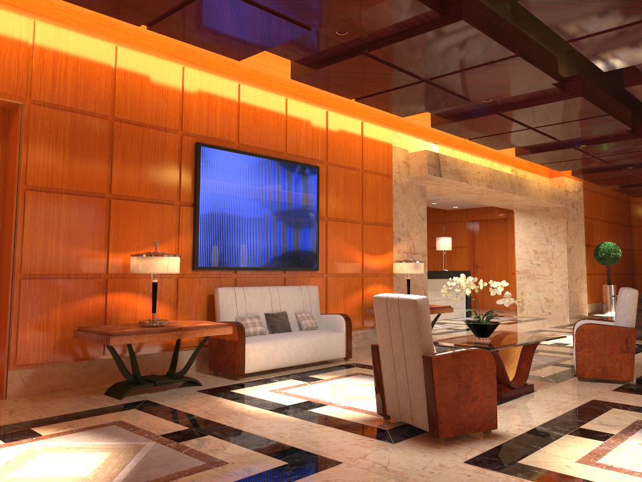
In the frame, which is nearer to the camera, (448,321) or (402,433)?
(402,433)

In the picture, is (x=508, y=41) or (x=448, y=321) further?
(x=448, y=321)

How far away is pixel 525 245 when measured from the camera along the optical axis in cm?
1432

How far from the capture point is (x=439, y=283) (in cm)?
1294

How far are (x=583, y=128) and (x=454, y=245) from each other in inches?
359

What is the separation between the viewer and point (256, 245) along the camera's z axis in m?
6.86

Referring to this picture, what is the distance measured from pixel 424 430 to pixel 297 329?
3092mm

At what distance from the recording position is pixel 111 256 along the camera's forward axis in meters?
5.57

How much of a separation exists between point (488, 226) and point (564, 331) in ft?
21.4

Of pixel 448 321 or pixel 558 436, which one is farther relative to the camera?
pixel 448 321

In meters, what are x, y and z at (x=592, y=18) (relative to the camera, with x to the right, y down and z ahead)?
(2.31, -1.71, 4.74)

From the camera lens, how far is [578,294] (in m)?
14.0

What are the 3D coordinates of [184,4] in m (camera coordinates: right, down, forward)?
(-1.12, -1.77, 4.58)

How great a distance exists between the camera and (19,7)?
5.11m

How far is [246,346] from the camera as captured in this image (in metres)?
5.82

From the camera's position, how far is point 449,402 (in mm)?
3667

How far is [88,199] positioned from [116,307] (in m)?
1.11

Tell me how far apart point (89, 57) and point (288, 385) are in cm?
381

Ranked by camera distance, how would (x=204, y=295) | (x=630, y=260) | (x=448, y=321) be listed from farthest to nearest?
(x=630, y=260), (x=448, y=321), (x=204, y=295)

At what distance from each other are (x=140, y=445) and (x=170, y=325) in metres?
1.80

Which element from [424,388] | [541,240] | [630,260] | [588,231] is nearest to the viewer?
[424,388]

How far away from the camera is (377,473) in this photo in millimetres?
3113

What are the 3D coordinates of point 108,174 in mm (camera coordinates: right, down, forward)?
(-2152, -444, 5617)
